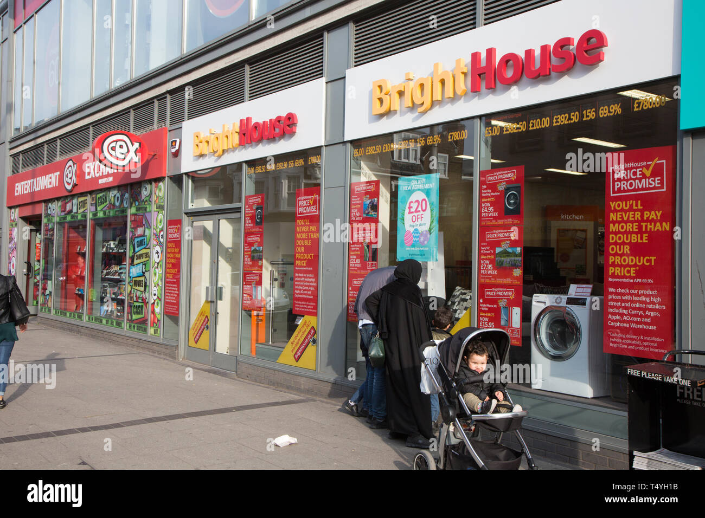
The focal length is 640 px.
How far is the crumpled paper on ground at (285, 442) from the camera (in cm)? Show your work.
Endpoints: (273, 444), (296, 438)
Real size ≈ 23.4 cm
Size in the image = √((296 − 273)² + (444 − 438)²) = 24 px
Distance from the camera = focal length × real size ÷ size in the image = 640 × 23.4 ÷ 24 = 624.0 cm
